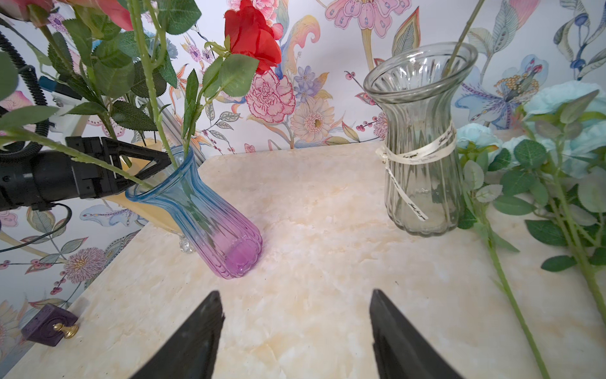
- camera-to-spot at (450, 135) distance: 235 millimetres
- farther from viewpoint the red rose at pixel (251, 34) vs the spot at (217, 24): the spot at (217, 24)
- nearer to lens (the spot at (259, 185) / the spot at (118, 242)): the spot at (259, 185)
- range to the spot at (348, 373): 253 millimetres
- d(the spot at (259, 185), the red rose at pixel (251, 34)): 384 millimetres
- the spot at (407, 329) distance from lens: 75 millimetres
